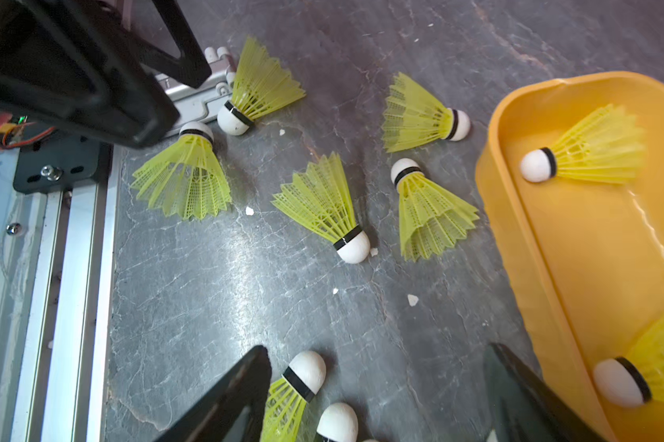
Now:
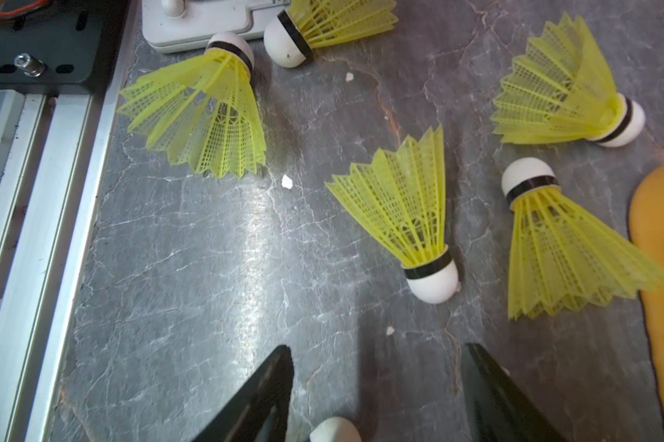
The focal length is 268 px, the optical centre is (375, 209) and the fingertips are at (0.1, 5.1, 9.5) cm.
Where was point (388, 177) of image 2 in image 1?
[304, 187]
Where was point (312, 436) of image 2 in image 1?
[291, 364]
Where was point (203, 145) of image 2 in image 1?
[186, 199]
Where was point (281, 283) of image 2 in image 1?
[256, 278]
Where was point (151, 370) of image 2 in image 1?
[173, 359]
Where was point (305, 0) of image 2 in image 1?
[242, 90]
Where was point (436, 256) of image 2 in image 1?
[348, 230]
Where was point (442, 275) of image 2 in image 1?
[355, 241]
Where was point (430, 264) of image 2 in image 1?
[346, 236]
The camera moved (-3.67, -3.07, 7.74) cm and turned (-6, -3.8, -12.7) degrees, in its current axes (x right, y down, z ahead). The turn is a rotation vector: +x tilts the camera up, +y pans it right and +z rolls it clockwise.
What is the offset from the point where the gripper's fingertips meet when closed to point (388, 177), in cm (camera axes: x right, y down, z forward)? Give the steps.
Match in image 1: (304, 187)
Lens distortion: small
Corrected for the turn = (304, 187) rotated by (6, 3.8, 12.7) degrees = (331, 146)
Parallax in x = 331 - 388 = -57 px
Pixels from centre = 331 - 375 = -44 px
Depth = (focal length * move right - pixels from centre * move ahead) / parallax = (268 * (-3.67) - (-44) * 7.74) / (-57) = (-983.56 - (-340.56)) / (-57) = -643 / (-57) = 11.3 cm
Right of the camera = (x - centre x) * depth / focal length = (388 - 375) * 11.3 / 268 = 0.5 cm
Down from the camera = (y - centre y) * depth / focal length = (177 - 209) * 11.3 / 268 = -1.3 cm
From the fingertips = (right, down, depth) - fingertips = (0.5, -1.3, 11.3) - (0.1, 5.1, 9.5) = (0.4, -6.4, 1.8) cm
Is that point where the fingertips would close? no
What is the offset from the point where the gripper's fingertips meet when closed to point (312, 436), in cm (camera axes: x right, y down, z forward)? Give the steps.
Match in image 1: (291, 364)
Lens distortion: small
Corrected for the turn = (291, 364) rotated by (6, 3.8, 12.7) degrees = (287, 308)
Parallax in y = 308 - 436 = -128 px
Pixels from centre = 308 - 209 = 99 px
Depth = (focal length * move down - pixels from centre * move ahead) / parallax = (268 * (-3.07) - 99 * 7.74) / (-128) = (-822.76 - 766.26) / (-128) = -1589.02 / (-128) = 12.4 cm
Right of the camera ≈ -2.9 cm
Down from the camera ≈ 9.8 cm
From the fingertips = (right, down, depth) - fingertips = (-2.9, 9.8, 12.4) - (0.1, 5.1, 9.5) = (-3.0, 4.7, 2.9) cm
Is that point where the fingertips would close? no
